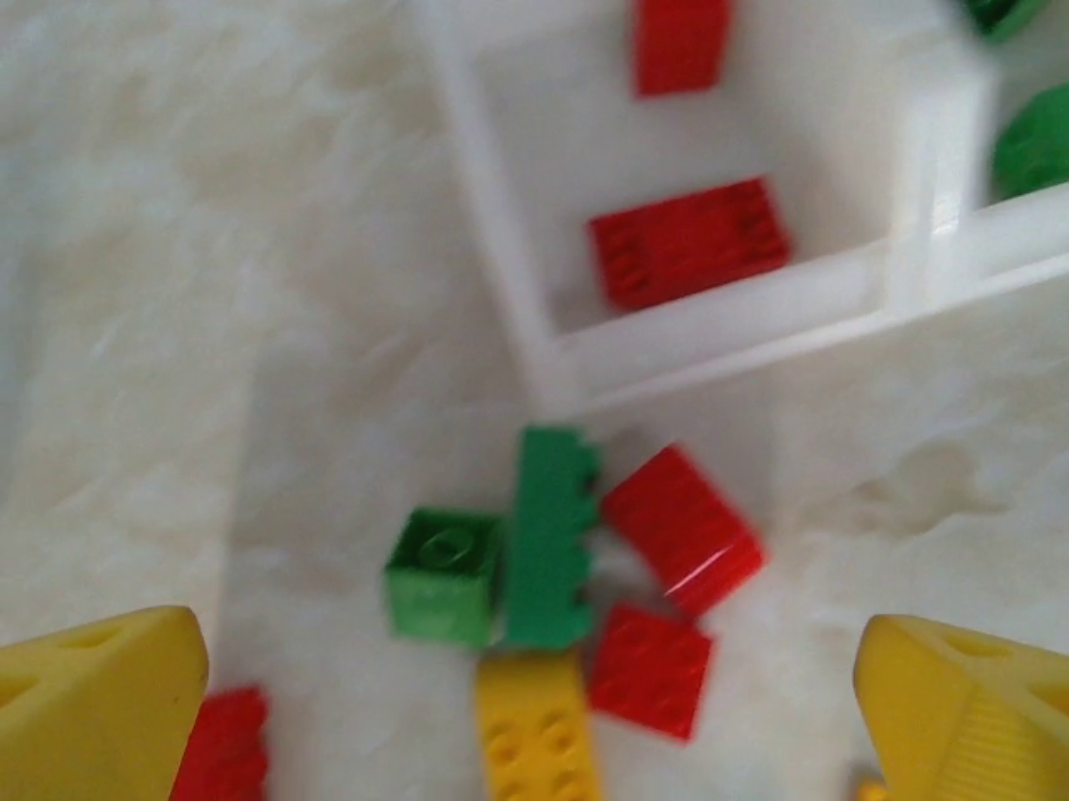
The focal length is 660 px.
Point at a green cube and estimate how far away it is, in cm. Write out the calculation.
Position in the image: (443, 576)
Opposite edges: (432, 639), (452, 510)
Apparent span = √((452 − 432)² + (639 − 510)²) = 131 px
Real span ≈ 4.0 cm
Depth = focal length × real span / apparent span = 660 × 4.0 / 131 = 20.2 cm
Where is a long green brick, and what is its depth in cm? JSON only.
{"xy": [552, 534], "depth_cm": 19.0}
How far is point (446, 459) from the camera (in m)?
0.233
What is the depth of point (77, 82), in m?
0.301
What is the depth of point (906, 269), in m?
0.186
